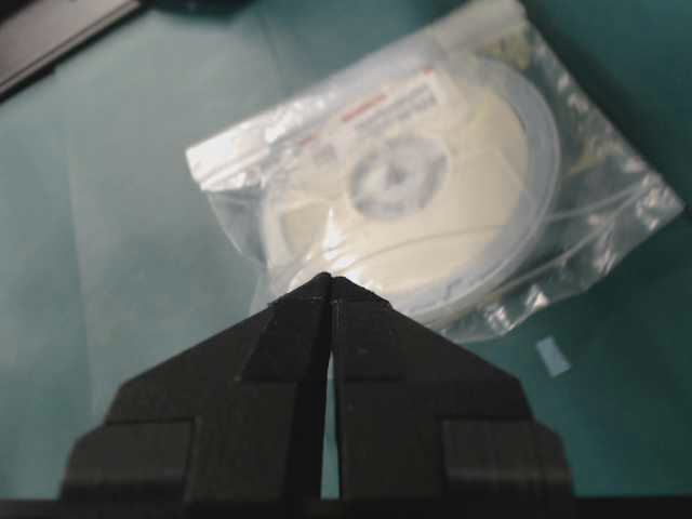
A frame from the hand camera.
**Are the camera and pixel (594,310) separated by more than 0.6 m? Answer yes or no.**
no

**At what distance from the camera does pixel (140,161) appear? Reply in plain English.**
Depth: 0.495 m.

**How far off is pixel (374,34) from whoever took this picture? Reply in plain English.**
About 0.448 m.

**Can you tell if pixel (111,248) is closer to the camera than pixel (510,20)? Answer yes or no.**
no

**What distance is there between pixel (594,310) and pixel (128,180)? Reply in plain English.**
Estimated: 0.328 m.

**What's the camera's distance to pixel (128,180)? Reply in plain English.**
About 0.492 m from the camera.

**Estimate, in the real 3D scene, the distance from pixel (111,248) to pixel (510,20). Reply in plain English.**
Roughly 0.288 m in a straight line.

